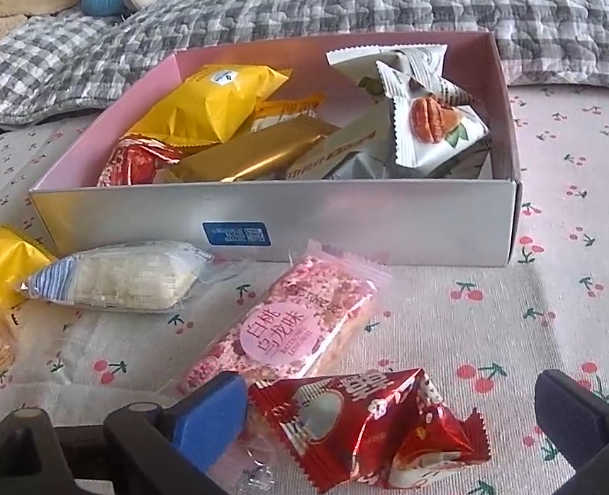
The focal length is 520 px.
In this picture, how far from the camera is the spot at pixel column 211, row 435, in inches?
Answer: 4.3 in
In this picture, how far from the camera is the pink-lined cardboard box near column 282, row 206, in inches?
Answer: 9.0 in
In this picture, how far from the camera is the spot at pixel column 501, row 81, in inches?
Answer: 10.4 in
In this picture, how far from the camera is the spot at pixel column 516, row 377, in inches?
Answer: 6.9 in
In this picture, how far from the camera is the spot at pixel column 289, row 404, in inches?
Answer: 5.9 in
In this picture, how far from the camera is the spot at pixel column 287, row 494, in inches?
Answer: 6.2 in
